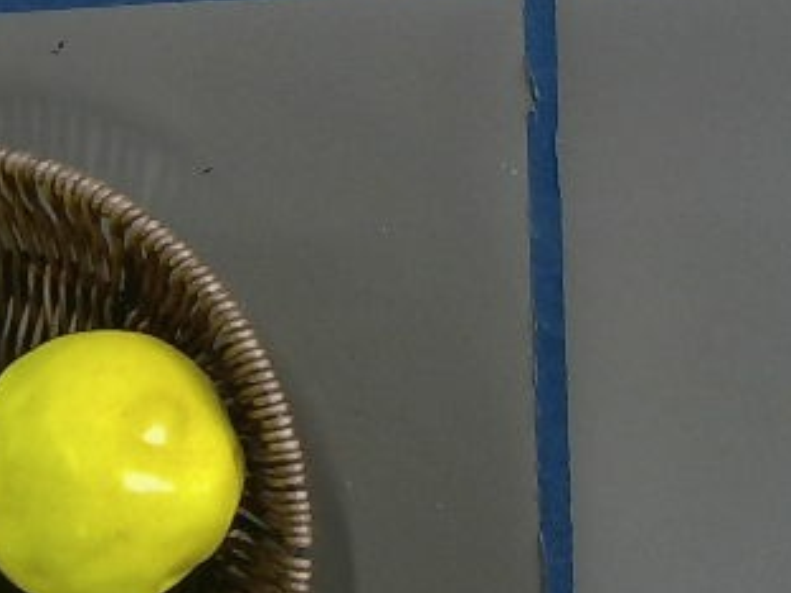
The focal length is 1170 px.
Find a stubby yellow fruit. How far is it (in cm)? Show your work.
Position in the image: (107, 465)
Edges: (24, 355), (176, 582)
Size in pixels = √((176 − 24)² + (582 − 355)²) = 273 px
Real size ≈ 7.5 cm
Distance from the camera = focal length × real size / size in pixels = 1170 × 7.5 / 273 = 32.1 cm
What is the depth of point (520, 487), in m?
0.366
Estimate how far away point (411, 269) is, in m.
0.370
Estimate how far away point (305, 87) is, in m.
0.374
